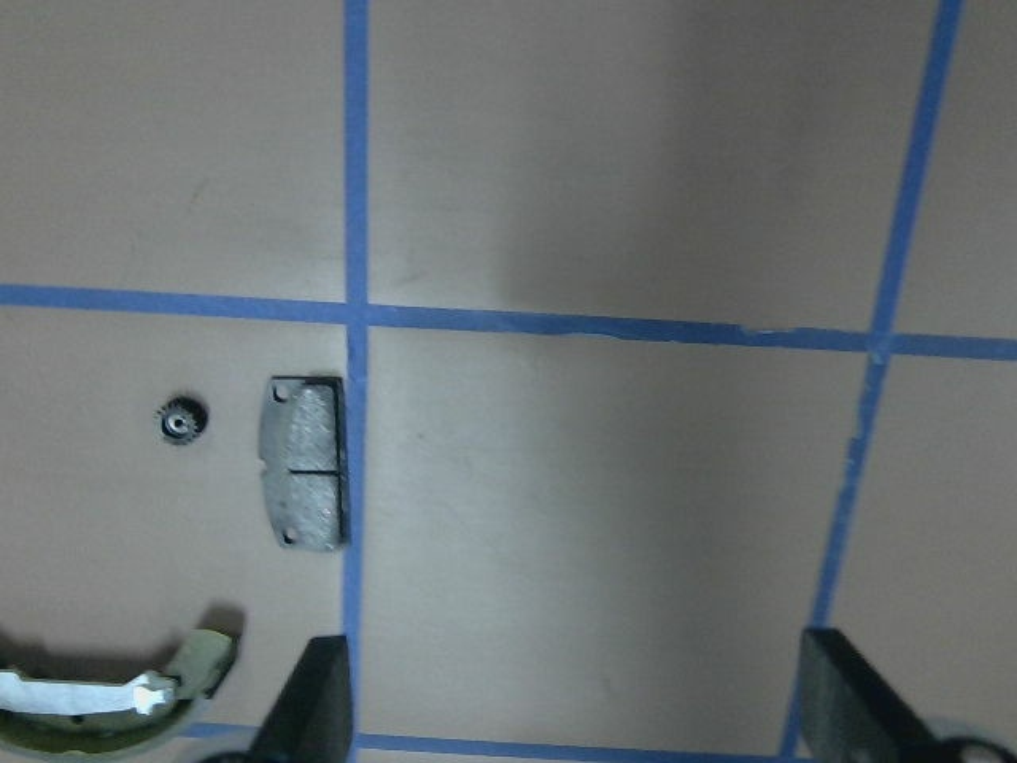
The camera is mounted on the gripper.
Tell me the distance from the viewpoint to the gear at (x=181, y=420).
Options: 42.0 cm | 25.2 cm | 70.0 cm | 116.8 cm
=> 42.0 cm
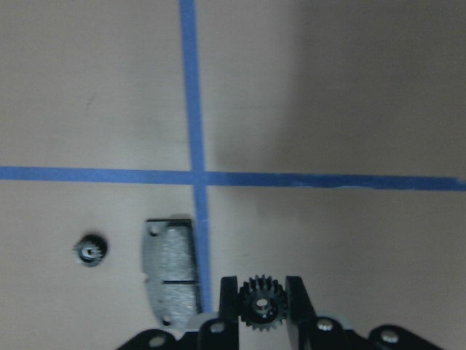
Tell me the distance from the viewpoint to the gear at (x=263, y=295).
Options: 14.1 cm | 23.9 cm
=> 14.1 cm
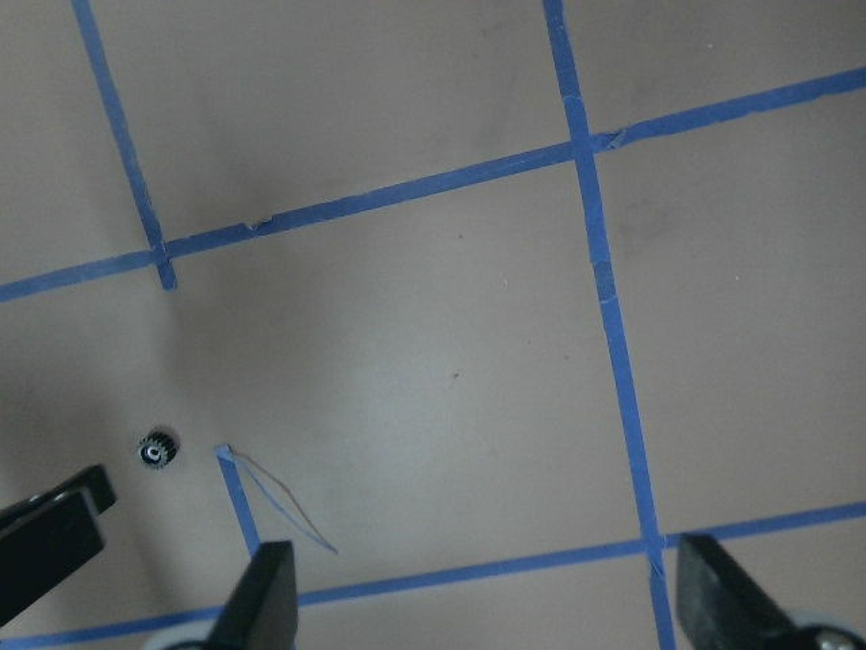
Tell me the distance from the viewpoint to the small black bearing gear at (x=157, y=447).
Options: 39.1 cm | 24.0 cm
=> 39.1 cm
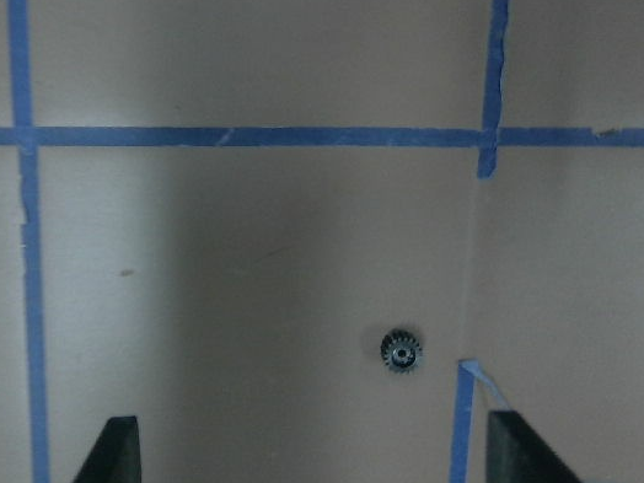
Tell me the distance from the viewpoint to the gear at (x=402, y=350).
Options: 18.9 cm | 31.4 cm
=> 31.4 cm
